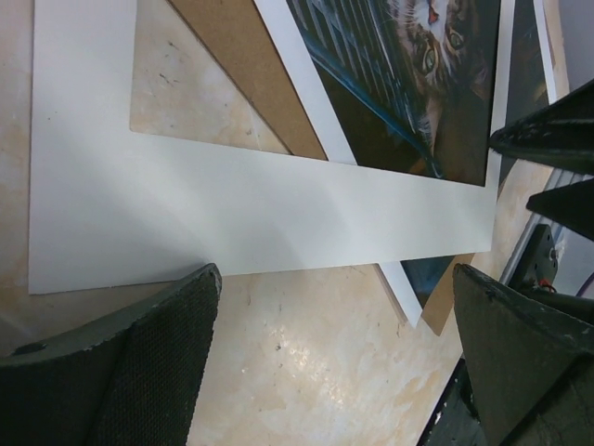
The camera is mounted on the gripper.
Distance of the surface at <85, 60> from the lens?
A. 258 millimetres
B. 178 millimetres
C. 123 millimetres
C
Where along the depth axis is the surface at <101, 142>, counting from the camera?
A. 128 millimetres
B. 227 millimetres
A
What's the camera depth reading for the surface at <404, 362>?
A. 248 millimetres
B. 125 millimetres
A
Compare the depth of the surface at <167, 76> and the surface at <0, 352>. Which is farther?
A. the surface at <167, 76>
B. the surface at <0, 352>
A
Tell me the distance between the surface at <167, 76> and the surface at <85, 60>.
A. 24 millimetres
B. 40 millimetres
A
